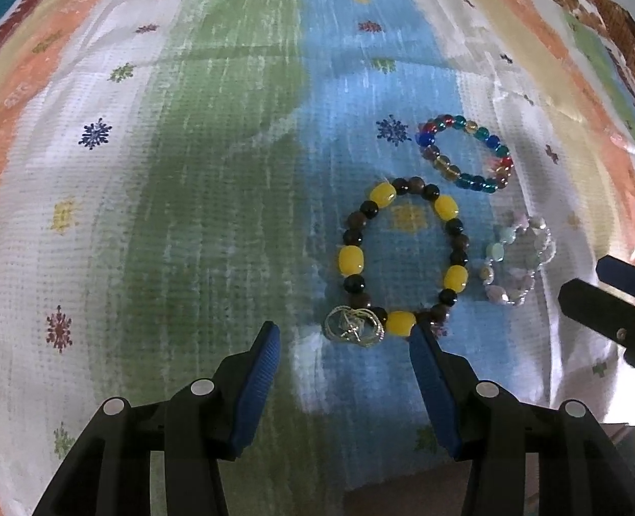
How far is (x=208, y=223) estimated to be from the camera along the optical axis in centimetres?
14.5

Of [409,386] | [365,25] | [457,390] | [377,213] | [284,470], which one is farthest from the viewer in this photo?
[365,25]

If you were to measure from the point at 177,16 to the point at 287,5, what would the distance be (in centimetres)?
9.3

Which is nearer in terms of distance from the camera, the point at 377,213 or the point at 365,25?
the point at 377,213

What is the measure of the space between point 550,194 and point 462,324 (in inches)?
5.06

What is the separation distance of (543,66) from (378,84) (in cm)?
24.1

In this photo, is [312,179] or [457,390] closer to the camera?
[457,390]

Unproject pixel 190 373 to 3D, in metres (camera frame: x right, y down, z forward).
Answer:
(-0.056, 0.050, 0.121)

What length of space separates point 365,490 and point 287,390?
0.211ft

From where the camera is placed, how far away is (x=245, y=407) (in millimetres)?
79

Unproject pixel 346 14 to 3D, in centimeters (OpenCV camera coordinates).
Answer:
(2.0, -20.6, 20.7)

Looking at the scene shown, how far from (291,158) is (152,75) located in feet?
0.40

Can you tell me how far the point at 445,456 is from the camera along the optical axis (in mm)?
129

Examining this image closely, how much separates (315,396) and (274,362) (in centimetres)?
3.2

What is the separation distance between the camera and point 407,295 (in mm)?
150

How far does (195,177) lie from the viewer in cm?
15.1

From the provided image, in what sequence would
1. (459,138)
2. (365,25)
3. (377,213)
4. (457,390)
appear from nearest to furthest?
1. (457,390)
2. (377,213)
3. (459,138)
4. (365,25)

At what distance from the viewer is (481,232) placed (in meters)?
0.17

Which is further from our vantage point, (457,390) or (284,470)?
(284,470)

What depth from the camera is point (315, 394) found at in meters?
0.13

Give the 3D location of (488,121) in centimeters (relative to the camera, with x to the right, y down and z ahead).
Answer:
(12.4, -10.1, 19.1)

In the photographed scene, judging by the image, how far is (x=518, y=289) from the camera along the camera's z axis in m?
0.16

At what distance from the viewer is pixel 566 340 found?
15.3 cm
